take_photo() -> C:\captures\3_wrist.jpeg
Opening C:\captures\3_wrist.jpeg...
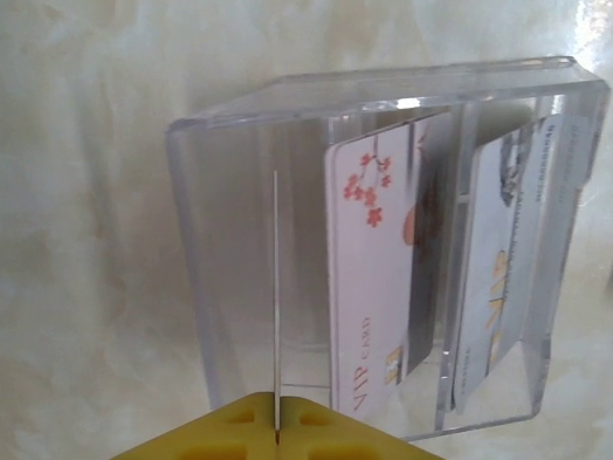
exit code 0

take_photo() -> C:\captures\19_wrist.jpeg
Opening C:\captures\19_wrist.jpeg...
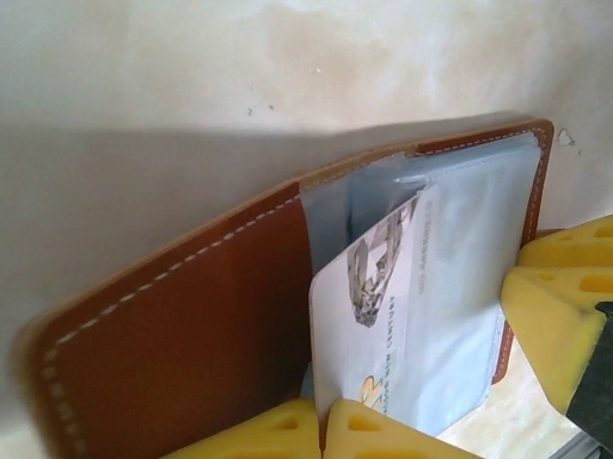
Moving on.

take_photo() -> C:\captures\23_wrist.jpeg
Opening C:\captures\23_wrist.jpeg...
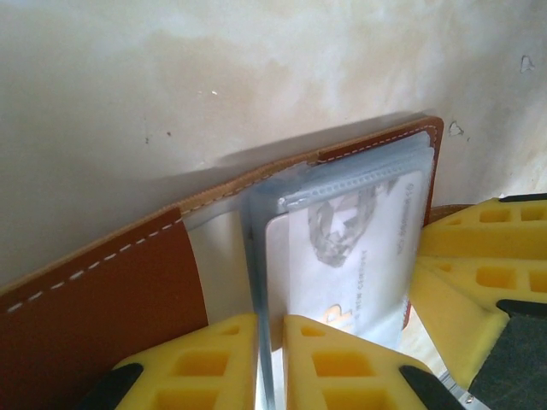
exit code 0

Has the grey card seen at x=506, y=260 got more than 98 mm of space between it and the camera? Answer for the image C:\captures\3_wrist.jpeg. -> Yes.
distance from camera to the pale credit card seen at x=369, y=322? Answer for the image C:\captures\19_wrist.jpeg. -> Approximately 103 mm.
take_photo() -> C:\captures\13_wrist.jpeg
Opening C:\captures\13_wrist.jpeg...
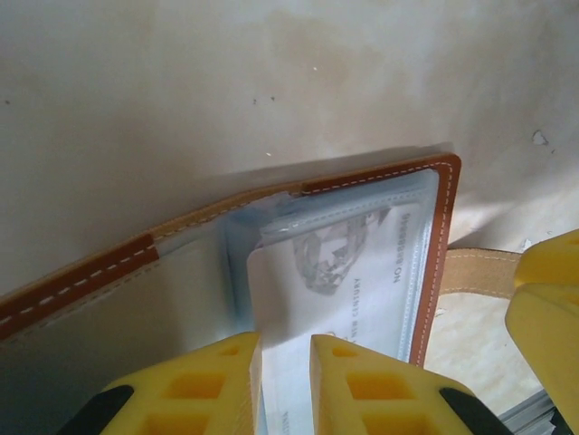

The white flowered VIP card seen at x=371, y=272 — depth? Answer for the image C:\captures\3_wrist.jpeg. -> Approximately 124 mm.
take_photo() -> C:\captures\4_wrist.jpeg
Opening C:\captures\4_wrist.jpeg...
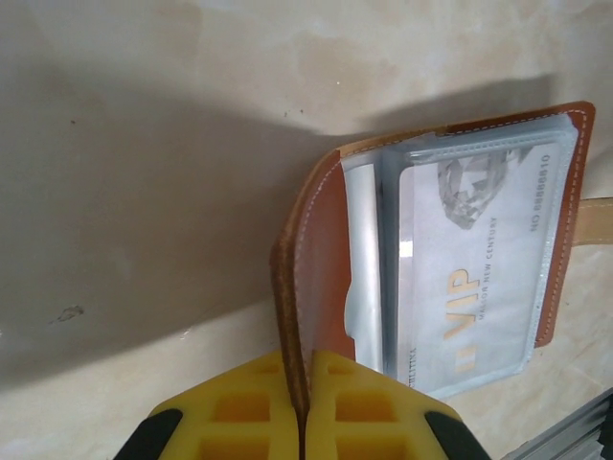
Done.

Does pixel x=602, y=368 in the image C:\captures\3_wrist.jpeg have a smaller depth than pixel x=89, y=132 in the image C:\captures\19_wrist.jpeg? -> No.
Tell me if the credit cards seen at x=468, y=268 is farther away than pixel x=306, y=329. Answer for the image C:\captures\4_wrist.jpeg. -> Yes.
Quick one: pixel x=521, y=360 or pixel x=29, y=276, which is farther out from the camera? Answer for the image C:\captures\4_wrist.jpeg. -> Pixel x=521, y=360.
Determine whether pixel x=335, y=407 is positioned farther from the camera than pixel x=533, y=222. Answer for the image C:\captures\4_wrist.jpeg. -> No.
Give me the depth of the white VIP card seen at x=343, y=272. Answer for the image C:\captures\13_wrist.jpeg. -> Approximately 99 mm.
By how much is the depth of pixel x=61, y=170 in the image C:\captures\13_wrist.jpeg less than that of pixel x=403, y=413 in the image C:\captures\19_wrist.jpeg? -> 56 mm.
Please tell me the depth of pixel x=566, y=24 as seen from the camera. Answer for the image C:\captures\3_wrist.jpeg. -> Approximately 148 mm.
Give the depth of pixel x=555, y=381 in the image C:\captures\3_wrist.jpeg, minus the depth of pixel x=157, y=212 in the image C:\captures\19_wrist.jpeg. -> 110 mm.
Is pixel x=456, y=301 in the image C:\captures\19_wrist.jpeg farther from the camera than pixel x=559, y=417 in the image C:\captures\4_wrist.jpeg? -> No.
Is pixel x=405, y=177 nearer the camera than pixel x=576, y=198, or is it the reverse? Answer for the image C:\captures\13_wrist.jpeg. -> Pixel x=405, y=177.
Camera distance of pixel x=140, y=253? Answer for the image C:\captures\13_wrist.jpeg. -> Approximately 80 mm.
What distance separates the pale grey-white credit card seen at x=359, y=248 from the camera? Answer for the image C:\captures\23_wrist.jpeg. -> Approximately 96 mm.
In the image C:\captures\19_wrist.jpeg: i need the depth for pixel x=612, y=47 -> Approximately 158 mm.
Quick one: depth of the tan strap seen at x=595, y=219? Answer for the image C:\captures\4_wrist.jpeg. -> Approximately 151 mm.
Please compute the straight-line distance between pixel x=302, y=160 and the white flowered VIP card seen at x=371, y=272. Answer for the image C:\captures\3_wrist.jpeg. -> Approximately 54 mm.
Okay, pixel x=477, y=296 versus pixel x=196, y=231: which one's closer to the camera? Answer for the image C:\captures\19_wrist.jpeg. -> Pixel x=196, y=231.
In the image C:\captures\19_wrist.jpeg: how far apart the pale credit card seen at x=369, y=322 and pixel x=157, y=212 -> Approximately 50 mm.
